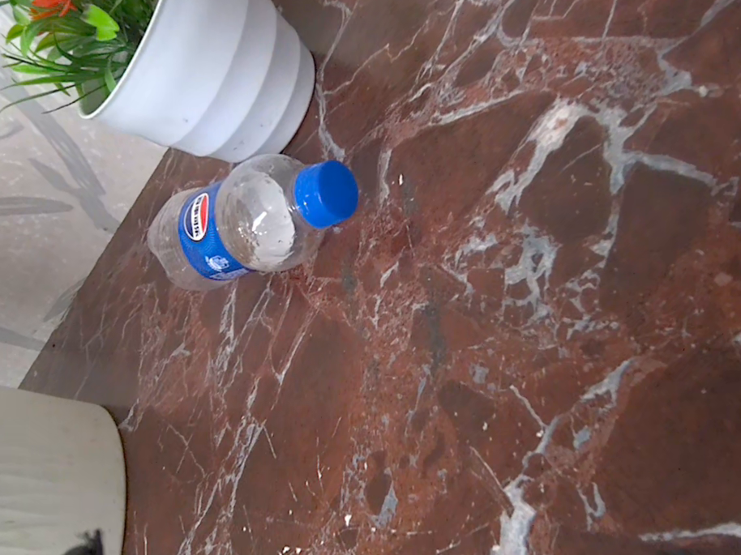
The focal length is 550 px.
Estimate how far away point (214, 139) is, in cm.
35.0
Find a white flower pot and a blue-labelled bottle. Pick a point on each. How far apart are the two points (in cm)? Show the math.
White flower pot: pixel (213, 89), depth ≈ 32.1 cm
Blue-labelled bottle: pixel (235, 228), depth ≈ 29.3 cm
Gap across the image ≈ 8.0 cm
Depth gap = 32.1 − 29.3 = 2.8 cm
Straight-line distance = √(gap across the image² + depth gap²) = √(8.0² + 2.8²) = 8.5 cm
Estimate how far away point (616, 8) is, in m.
0.227
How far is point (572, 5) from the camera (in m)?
0.244
